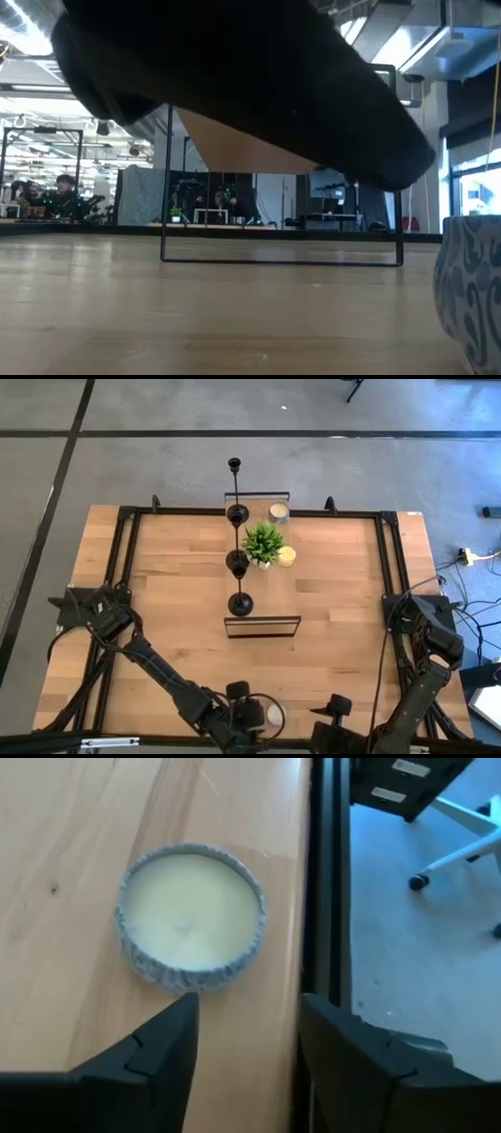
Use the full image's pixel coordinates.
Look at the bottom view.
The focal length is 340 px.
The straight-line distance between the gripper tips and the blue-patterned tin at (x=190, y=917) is 0.047 meters.
